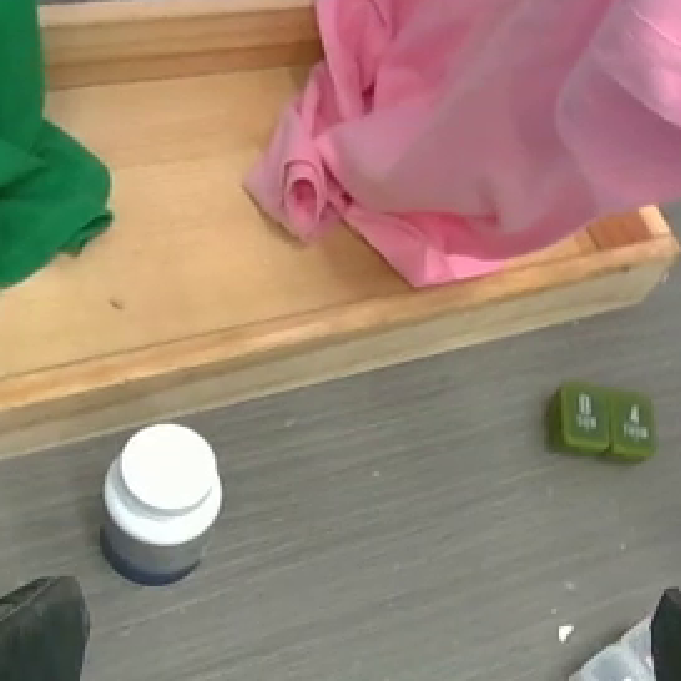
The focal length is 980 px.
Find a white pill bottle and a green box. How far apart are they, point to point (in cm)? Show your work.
White pill bottle: pixel (160, 487), depth ≈ 39.3 cm
Green box: pixel (582, 430), depth ≈ 54.8 cm
Difference across the image ≈ 20.4 cm
Depth difference = 54.8 - 39.3 = 15.5 cm
Total distance = √(difference across the image² + depth difference²) = √(20.4² + 15.5²) = 25.6 cm
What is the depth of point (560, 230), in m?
0.474
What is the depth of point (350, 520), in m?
0.511
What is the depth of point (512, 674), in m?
0.502
